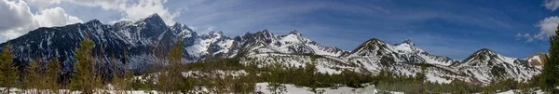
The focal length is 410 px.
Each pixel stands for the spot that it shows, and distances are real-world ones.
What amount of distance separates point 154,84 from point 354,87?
43117mm

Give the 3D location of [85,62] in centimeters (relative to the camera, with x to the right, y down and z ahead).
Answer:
(-477, 39, 1012)

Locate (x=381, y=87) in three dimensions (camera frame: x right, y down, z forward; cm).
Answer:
(884, 355, 3569)

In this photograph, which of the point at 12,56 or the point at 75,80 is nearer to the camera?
the point at 75,80

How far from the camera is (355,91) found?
159 ft

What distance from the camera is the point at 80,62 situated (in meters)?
10.1

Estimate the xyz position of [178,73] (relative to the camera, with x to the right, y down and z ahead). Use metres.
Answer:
(-3.29, 0.88, 13.41)

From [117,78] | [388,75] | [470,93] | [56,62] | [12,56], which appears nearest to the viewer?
[117,78]

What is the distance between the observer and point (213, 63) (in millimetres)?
13680

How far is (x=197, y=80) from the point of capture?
2394 centimetres

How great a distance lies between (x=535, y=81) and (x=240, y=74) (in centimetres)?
2407

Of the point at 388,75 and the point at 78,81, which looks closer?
the point at 78,81

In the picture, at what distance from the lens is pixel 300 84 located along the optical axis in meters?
51.2

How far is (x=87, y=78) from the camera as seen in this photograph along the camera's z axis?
986 centimetres

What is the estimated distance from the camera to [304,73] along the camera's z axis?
57.6 meters

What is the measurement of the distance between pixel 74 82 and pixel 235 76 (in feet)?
22.6

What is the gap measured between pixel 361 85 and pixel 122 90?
53.4 metres

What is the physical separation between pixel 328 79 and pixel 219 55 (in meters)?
43.4

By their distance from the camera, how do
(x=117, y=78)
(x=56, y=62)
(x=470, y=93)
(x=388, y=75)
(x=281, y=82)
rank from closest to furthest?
(x=117, y=78) < (x=56, y=62) < (x=470, y=93) < (x=281, y=82) < (x=388, y=75)

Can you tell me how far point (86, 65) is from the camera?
1005 cm

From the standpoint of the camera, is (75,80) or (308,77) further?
(308,77)

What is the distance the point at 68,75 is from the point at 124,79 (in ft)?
20.8

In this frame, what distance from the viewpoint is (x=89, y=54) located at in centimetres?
1035
